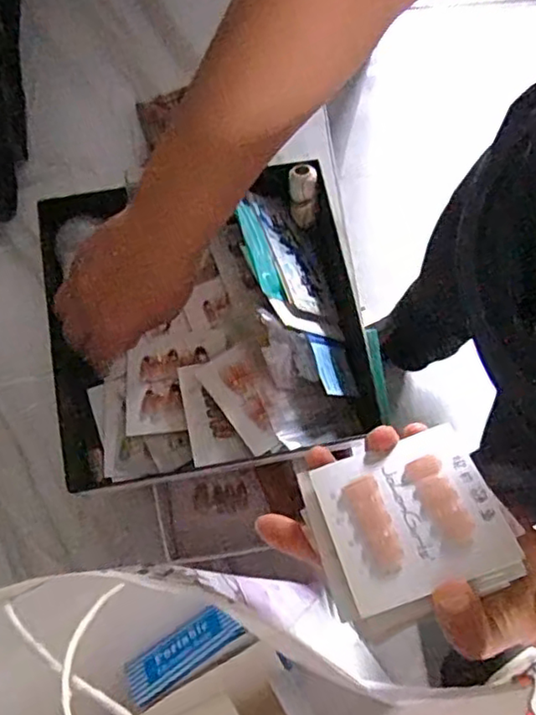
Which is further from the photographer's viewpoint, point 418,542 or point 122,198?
point 122,198

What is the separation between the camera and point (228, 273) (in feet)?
1.660

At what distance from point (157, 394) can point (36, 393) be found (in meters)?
0.143

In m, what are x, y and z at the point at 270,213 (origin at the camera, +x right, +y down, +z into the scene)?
(0.002, -0.114, 0.496)

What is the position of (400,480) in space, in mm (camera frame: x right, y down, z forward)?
(68, 63, 326)

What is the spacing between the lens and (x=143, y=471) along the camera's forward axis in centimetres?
48.3

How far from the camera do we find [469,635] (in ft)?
1.037

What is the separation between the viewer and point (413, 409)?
1355 mm

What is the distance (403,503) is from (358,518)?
0.077 feet

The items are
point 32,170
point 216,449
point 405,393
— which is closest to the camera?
point 216,449

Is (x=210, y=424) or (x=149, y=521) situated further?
(x=149, y=521)

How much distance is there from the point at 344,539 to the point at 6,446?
1.167ft

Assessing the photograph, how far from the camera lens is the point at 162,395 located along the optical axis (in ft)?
1.596

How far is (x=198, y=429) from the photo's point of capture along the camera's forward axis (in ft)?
1.522

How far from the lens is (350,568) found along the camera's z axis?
1.006ft

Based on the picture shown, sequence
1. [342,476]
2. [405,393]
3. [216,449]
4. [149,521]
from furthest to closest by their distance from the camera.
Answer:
1. [405,393]
2. [149,521]
3. [216,449]
4. [342,476]

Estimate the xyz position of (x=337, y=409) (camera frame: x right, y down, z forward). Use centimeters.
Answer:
(5.4, 4.0, 48.5)

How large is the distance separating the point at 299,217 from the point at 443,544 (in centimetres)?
29.6

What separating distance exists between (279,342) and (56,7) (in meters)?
0.477

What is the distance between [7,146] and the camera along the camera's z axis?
0.570 meters

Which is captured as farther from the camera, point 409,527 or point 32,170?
point 32,170

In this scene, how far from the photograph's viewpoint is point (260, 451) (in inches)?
17.87

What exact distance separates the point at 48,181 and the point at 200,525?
1.192 ft
